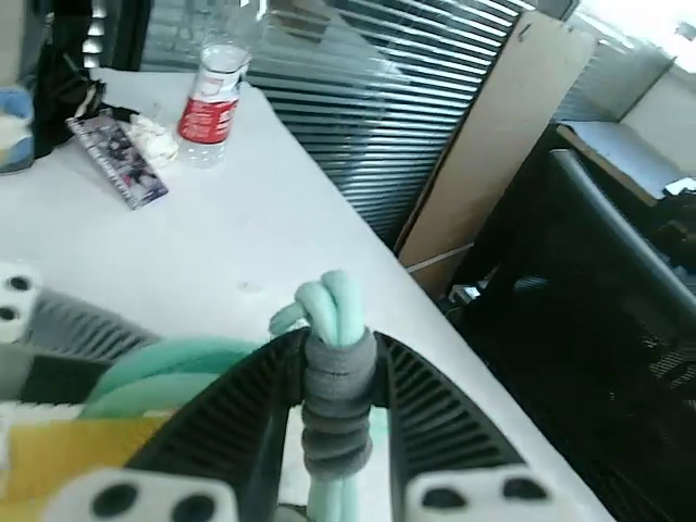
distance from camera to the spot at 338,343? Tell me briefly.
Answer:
Depth: 11.3 cm.
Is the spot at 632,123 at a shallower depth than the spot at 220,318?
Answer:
No.
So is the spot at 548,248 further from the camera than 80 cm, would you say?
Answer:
No.
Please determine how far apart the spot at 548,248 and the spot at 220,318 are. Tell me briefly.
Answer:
Straight line: 38.7 cm.
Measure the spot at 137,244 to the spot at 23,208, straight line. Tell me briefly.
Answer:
Best guess: 9.3 cm.
